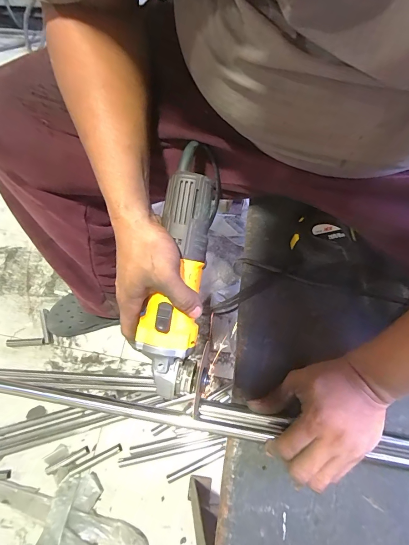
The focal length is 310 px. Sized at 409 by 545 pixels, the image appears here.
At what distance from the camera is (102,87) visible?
319 mm

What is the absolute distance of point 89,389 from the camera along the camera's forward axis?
30.56 inches

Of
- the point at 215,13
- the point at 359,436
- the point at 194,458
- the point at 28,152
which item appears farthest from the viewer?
the point at 194,458

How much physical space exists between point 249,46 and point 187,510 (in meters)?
0.825

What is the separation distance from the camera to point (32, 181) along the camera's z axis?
1.425ft

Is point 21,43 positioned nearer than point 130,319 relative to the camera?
No

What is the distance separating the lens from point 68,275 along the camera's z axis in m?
0.643

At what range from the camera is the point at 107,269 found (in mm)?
631

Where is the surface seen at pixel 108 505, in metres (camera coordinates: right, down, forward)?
(-0.210, 0.515, 0.682)

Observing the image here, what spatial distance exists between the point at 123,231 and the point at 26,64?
0.818 feet

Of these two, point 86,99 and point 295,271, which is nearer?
point 86,99

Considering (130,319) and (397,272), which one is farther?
(397,272)

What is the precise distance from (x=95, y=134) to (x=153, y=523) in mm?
769

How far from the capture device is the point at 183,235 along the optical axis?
35.4cm

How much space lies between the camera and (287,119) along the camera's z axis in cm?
28.5

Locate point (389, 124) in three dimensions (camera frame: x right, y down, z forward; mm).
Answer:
(152, -121, 254)

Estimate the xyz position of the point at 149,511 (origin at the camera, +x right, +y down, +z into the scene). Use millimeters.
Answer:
(-121, 526, 679)

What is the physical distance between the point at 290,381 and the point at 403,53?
1.060 feet

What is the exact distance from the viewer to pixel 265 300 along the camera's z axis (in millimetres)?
434

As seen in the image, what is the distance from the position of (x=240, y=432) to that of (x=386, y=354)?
19.2cm

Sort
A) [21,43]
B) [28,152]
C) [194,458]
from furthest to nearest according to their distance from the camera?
1. [21,43]
2. [194,458]
3. [28,152]

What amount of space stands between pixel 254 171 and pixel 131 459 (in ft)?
2.260

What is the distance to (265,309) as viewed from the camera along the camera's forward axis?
1.415ft
